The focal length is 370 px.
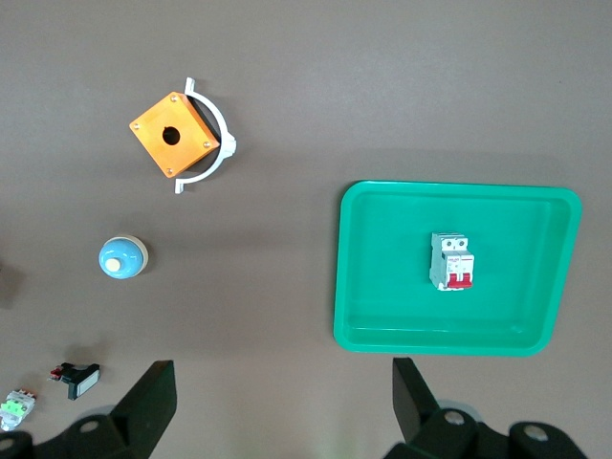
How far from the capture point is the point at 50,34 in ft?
1.54

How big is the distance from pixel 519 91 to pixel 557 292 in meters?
0.29

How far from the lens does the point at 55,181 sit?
521 mm

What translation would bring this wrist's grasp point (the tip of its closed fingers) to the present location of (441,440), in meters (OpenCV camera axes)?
(0.045, -0.006, -0.069)

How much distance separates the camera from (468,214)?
0.53 m

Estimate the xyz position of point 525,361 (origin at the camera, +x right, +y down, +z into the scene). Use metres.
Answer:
(0.357, 0.215, 0.603)

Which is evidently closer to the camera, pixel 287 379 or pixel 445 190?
pixel 445 190

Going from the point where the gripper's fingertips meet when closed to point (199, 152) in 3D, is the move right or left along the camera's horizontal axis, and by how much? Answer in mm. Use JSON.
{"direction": "left", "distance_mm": 122}

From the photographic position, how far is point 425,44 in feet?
1.55

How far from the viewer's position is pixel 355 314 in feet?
1.90

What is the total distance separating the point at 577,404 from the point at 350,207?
53.2 centimetres

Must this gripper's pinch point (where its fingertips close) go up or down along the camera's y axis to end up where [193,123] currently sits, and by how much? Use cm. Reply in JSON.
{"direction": "up", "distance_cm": 18.7}

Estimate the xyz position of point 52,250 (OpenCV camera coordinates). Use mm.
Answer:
(-384, 29, 550)

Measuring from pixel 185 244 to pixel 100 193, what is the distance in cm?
13.8

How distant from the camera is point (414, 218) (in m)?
0.54

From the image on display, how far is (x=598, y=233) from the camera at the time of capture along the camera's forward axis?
54.2 cm

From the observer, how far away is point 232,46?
473 millimetres

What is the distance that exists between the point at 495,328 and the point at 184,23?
629mm

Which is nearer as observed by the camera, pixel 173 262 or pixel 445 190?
pixel 445 190

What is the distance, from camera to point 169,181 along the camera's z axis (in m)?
0.52

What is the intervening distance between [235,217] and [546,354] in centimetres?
54.5

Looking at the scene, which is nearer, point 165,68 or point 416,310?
point 165,68

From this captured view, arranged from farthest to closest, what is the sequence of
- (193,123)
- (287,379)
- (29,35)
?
(287,379)
(29,35)
(193,123)

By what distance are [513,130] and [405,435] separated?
1.627ft

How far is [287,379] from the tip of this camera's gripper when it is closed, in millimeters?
487

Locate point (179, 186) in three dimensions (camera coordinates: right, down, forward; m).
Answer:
(-0.176, -0.060, 0.506)

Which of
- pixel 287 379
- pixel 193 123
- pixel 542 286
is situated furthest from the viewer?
pixel 287 379
